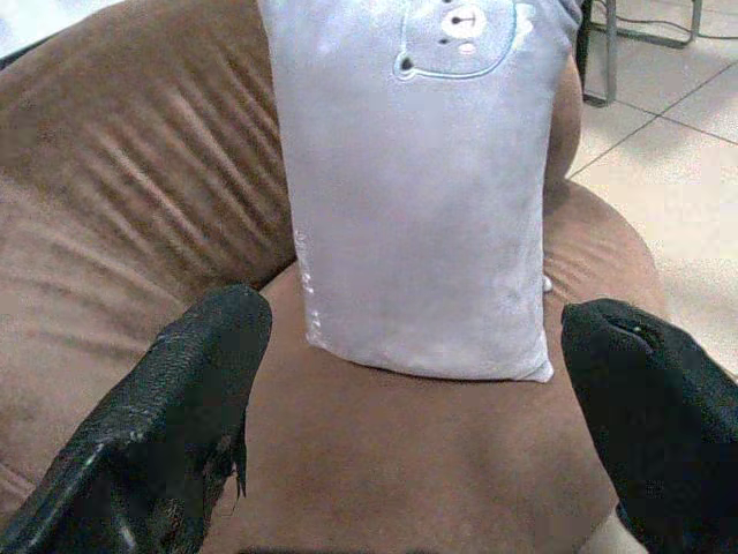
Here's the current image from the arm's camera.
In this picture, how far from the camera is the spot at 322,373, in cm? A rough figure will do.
Around 57 centimeters.
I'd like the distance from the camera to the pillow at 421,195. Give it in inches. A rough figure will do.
Roughly 15 inches.
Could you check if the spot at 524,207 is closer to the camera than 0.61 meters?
Yes
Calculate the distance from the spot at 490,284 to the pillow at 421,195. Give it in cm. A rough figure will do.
Roughly 11 centimeters.
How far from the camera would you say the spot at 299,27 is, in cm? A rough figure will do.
It's roughly 36 centimeters from the lens.
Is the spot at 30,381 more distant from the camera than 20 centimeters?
Yes
